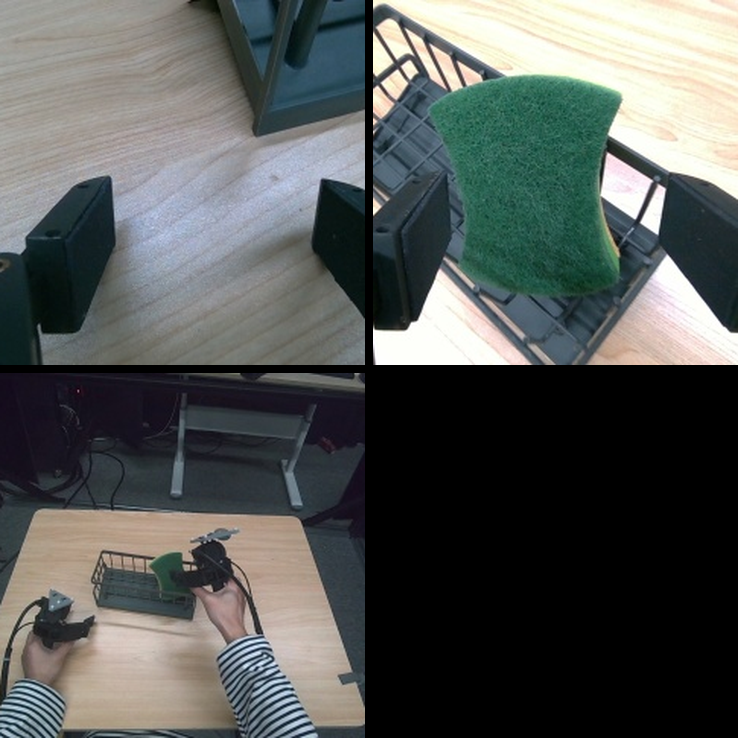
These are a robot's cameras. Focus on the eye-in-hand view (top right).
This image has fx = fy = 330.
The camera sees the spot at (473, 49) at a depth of 32.5 centimeters.
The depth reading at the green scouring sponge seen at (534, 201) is 13.7 centimeters.
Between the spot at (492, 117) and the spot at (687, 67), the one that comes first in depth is the spot at (492, 117).
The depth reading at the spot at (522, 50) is 32.1 centimeters.
